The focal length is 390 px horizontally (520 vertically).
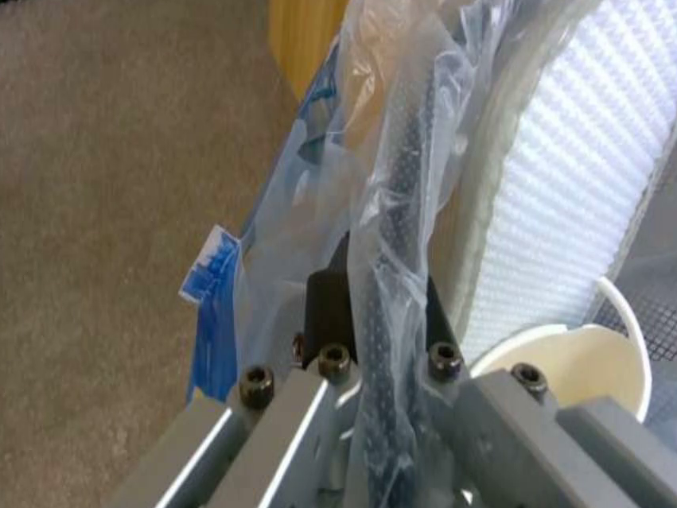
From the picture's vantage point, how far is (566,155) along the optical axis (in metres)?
0.137

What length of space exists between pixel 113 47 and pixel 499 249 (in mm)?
735

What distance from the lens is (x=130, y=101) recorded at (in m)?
0.627

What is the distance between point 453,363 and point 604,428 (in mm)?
32

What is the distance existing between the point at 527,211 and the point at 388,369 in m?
0.080

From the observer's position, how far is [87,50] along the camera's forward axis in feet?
2.138

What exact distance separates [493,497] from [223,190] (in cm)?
56.4

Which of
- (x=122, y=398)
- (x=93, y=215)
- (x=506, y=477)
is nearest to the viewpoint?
(x=506, y=477)

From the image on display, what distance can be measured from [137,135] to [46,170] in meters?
0.131

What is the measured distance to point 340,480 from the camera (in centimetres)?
9.2

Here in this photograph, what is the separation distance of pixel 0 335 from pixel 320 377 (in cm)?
56.8

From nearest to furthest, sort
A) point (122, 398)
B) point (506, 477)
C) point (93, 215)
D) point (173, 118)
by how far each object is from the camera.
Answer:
point (506, 477) → point (122, 398) → point (93, 215) → point (173, 118)

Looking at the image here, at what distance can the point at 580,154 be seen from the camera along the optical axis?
13.9 centimetres

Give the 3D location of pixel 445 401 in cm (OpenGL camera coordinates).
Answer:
(2.6, -2.7, -9.4)

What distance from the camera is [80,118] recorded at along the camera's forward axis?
1.966 ft

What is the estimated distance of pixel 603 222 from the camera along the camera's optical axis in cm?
16.3

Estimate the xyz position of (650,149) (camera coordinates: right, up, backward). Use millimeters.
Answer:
(118, 30, -149)

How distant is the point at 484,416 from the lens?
0.274 ft

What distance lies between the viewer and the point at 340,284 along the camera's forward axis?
0.390 feet

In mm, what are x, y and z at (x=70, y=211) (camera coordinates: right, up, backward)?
(-384, 46, -542)

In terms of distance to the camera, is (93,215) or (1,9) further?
(1,9)

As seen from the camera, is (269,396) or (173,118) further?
(173,118)

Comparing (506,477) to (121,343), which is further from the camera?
(121,343)
